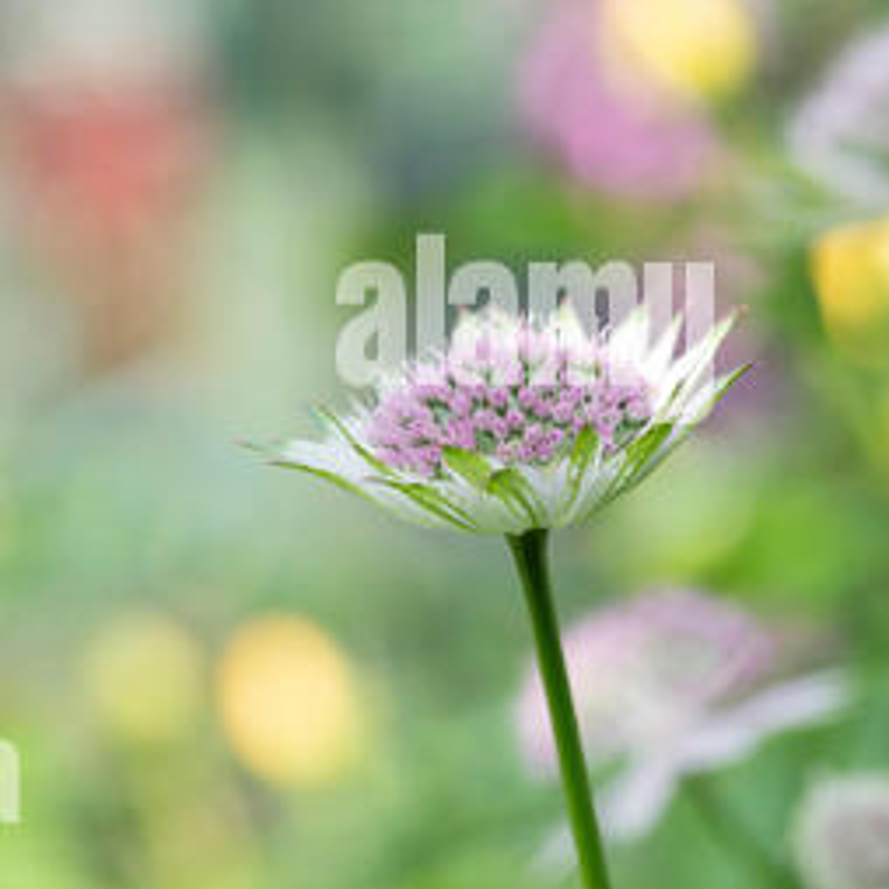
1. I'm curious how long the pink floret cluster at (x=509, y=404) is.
0.8 in.
